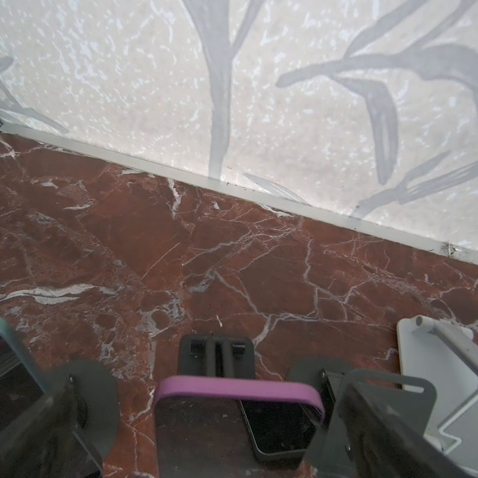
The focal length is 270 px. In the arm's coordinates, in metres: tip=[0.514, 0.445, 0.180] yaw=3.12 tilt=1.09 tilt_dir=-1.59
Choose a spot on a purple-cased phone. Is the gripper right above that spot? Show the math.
Purple-cased phone: at (230, 417)
Going straight down, the gripper lands at: (201, 399)
Error right in the picture ≈ 0.011 m
Error up in the picture ≈ -0.005 m
Picture right, in the arm's axes = (cos(yaw), sin(yaw)) = (cos(3.12), sin(3.12)) = (-1.000, 0.022)
Picture up, in the arm's axes = (-sin(yaw), cos(yaw)) = (-0.022, -1.000)
Move = error right × picture right + error up × picture up = 0.011 × (-1.000, 0.022) + (-0.005) × (-0.022, -1.000) = (-0.011, 0.005) m
Goal = tip + move = (0.514, 0.445) + (-0.011, 0.005) = (0.503, 0.450) m
Distance to move = √((-0.011)² + 0.005²) = 0.012 m
Lined up (within 0.02 m)? 0.012 < 0.02, so yes
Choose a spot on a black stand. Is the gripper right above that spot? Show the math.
Black stand: at (217, 351)
Going straight down, the gripper lands at: (201, 399)
Error right in the picture ≈ 0.012 m
Error up in the picture ≈ 0.046 m
Picture right, in the arm's axes = (cos(yaw), sin(yaw)) = (cos(3.12), sin(3.12)) = (-1.000, 0.022)
Picture up, in the arm's axes = (-sin(yaw), cos(yaw)) = (-0.022, -1.000)
Move = error right × picture right + error up × picture up = 0.012 × (-1.000, 0.022) + 0.046 × (-0.022, -1.000) = (-0.013, -0.046) m
Goal = tip + move = (0.514, 0.445) + (-0.013, -0.046) = (0.501, 0.399) m
Distance to move = √((-0.013)² + (-0.046)²) = 0.048 m
Lined up (within 0.02 m)? 0.048 ≥ 0.02, so no
